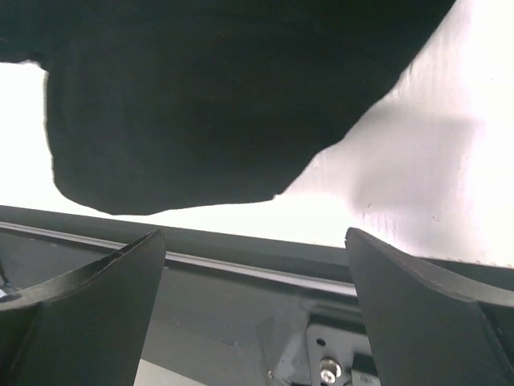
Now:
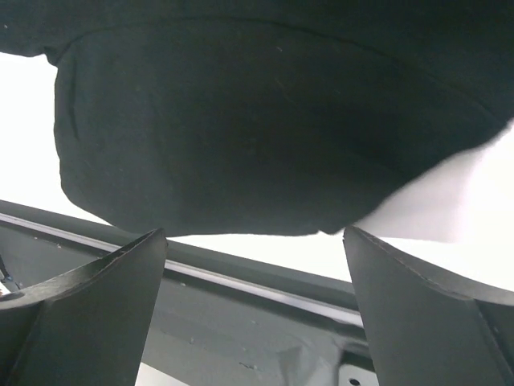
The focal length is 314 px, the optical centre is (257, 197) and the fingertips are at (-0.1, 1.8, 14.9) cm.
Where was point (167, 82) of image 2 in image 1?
[137, 74]
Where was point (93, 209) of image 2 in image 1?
[81, 198]
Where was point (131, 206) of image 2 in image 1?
[114, 192]
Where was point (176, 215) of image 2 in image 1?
[151, 194]
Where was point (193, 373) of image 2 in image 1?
[179, 358]
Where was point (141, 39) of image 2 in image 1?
[113, 38]
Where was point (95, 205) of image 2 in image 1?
[83, 194]
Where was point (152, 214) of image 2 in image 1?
[131, 195]
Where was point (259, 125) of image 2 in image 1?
[214, 104]
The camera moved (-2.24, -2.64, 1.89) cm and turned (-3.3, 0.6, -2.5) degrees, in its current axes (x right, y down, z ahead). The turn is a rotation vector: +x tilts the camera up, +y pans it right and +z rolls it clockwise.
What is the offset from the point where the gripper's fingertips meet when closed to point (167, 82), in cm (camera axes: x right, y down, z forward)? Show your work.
Match in image 1: (137, 74)
Lens distortion: small
Without the rotation = (137, 74) rotated by (3.3, -0.6, 2.5) degrees = (136, 47)
Parallax in y = 47 - 82 = -35 px
Pixels from centre = 47 - 197 = -150 px
Depth = (focal length * move down - pixels from centre * move ahead) / parallax = (314 * (-2.64) - (-150) * 1.89) / (-35) = (-828.96 - (-283.5)) / (-35) = -545.46 / (-35) = 15.6 cm
Right of the camera = (x - centre x) * depth / focal length = (167 - 257) * 15.6 / 314 = -4.5 cm
Down from the camera = (y - centre y) * depth / focal length = (82 - 197) * 15.6 / 314 = -5.7 cm
Offset = (right, down, depth) - fingertips = (-4.5, -5.7, 15.6) - (-0.1, 1.8, 14.9) = (-4.4, -7.5, 0.7) cm
Would the fingertips close on that exact spot? no
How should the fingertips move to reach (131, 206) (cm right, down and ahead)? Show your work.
Match in image 1: (114, 192)
Lens distortion: small
Without the rotation = (114, 192) rotated by (3.3, -0.6, 2.5) degrees = (110, 167)
Parallax in y = 167 - 206 = -39 px
Pixels from centre = 167 - 197 = -30 px
Depth = (focal length * move down - pixels from centre * move ahead) / parallax = (314 * (-2.64) - (-30) * 1.89) / (-39) = (-828.96 - (-56.7)) / (-39) = -772.26 / (-39) = 19.8 cm
Right of the camera = (x - centre x) * depth / focal length = (131 - 257) * 19.8 / 314 = -7.9 cm
Down from the camera = (y - centre y) * depth / focal length = (206 - 197) * 19.8 / 314 = 0.6 cm
Offset = (right, down, depth) - fingertips = (-7.9, 0.6, 19.8) - (-0.1, 1.8, 14.9) = (-7.8, -1.2, 4.9) cm
Would the fingertips close on that exact spot? no
